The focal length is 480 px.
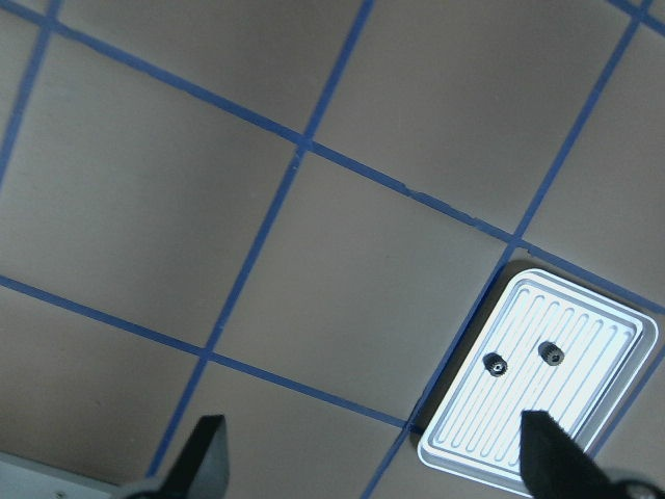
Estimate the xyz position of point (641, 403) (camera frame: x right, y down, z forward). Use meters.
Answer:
(0.369, 0.185, 0.578)

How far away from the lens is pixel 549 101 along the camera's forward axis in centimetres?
46.6

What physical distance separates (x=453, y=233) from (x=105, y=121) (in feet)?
1.138

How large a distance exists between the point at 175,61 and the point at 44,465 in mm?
448

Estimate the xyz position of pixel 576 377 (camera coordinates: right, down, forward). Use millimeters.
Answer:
(278, 148, 556)

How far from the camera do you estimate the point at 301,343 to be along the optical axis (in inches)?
20.17

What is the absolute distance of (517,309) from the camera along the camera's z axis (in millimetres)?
523

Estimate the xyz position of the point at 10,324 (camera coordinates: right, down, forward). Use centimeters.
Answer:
(-32.1, 7.5, 47.6)

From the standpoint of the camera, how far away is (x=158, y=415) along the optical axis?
52.0cm

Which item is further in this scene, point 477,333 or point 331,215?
point 477,333

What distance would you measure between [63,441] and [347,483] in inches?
12.52

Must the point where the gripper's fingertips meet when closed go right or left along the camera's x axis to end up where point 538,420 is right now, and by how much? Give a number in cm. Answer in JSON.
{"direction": "right", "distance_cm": 4.5}

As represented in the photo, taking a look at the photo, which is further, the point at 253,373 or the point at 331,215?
the point at 253,373

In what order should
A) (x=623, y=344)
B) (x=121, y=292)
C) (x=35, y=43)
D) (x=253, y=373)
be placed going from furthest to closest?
(x=623, y=344), (x=253, y=373), (x=121, y=292), (x=35, y=43)

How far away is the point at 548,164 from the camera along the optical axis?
1.587 ft

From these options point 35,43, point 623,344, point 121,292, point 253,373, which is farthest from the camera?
point 623,344

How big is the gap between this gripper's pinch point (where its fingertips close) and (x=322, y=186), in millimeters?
331

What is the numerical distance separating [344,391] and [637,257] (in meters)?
0.350

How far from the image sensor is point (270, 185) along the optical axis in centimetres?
46.3

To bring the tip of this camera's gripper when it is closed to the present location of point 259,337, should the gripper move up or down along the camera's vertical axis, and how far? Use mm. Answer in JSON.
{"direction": "down", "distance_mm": 34}

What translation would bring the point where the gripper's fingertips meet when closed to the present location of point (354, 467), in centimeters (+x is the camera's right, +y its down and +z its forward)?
(1.2, 19.6, 40.2)

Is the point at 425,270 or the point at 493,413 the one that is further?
the point at 493,413

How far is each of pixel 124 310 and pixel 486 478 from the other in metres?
0.458

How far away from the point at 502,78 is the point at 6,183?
1.539 feet

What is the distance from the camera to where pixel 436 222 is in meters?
0.489

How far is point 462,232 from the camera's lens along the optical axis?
0.495 metres

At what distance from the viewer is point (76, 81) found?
0.421 meters
